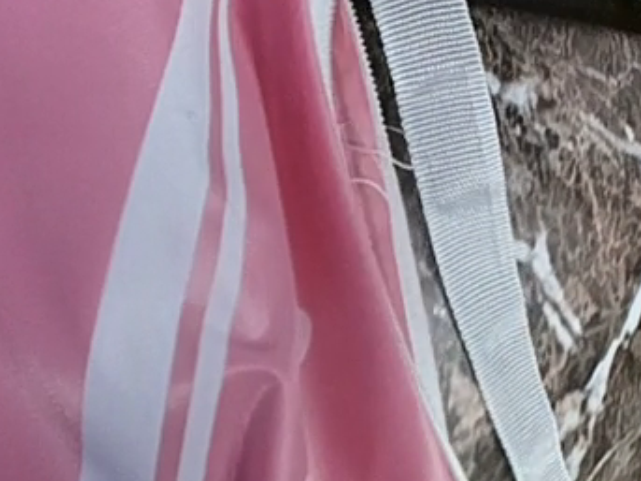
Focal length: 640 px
how far away is point [96, 401] from the camera in this shot
Roughly is fine. -> Looking through the camera, point [96, 401] is about 4 inches away.
How far off is point [42, 304] from point [327, 66]? Roughly is fine. -> Point [327, 66] and point [42, 304] sit about 3 inches from each other.
Estimate how far from the lens point [327, 66] is. Roughly is fine. -> Seen from the camera, point [327, 66] lies at a depth of 5 inches.
What is the range offset of point [376, 152] behind point [42, 304]? Roughly is fine. -> From the viewpoint, point [376, 152] is farther than point [42, 304] by approximately 1 inch.
What's the z-distance of point [221, 64] from the camera? Roughly is fine. -> The distance between the lens and point [221, 64] is 5 inches.
For this image, determine the depth of point [118, 87]. Roughly is fine. -> Point [118, 87] appears at a camera distance of 4 inches.
distance from camera to point [584, 480]? Roughly is fine. -> From the viewpoint of this photo, point [584, 480] is 6 inches away.
Distance between point [118, 87] and point [96, 401] please
Roughly is fine. -> Measured in 3D, the distance from point [118, 87] to point [96, 401] is 2 inches.
